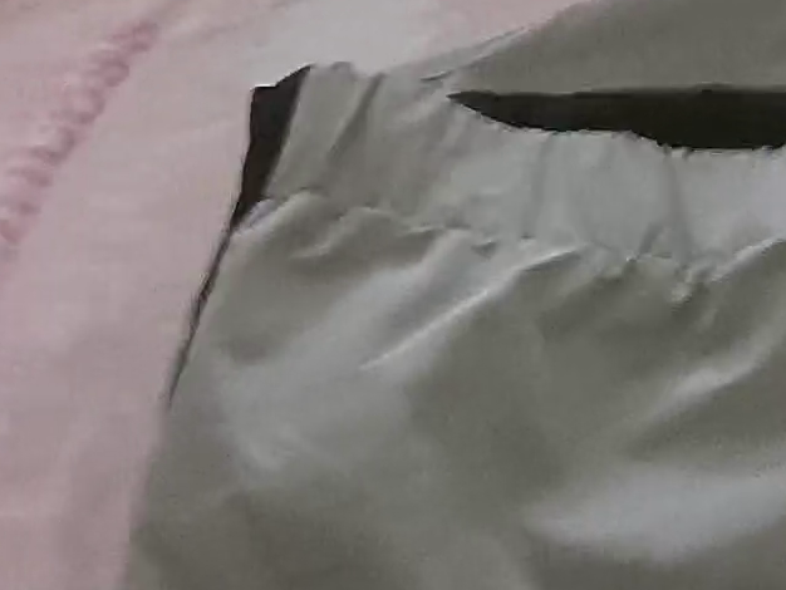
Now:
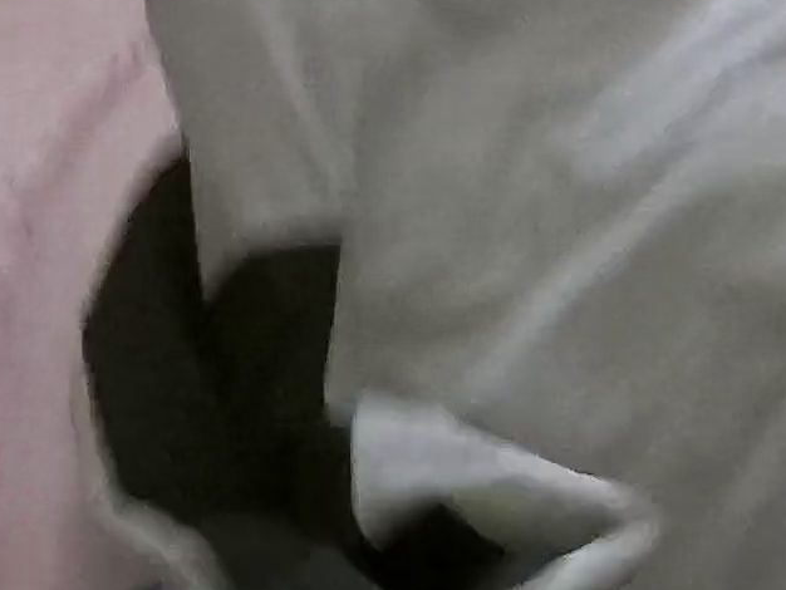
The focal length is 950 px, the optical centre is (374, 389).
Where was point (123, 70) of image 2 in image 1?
[96, 103]
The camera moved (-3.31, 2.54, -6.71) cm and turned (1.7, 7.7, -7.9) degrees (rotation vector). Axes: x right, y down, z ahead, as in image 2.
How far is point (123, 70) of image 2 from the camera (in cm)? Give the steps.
Same point in image 1: (96, 103)
Lens distortion: too large to triangulate
Depth by eye ≈ 46.5 cm
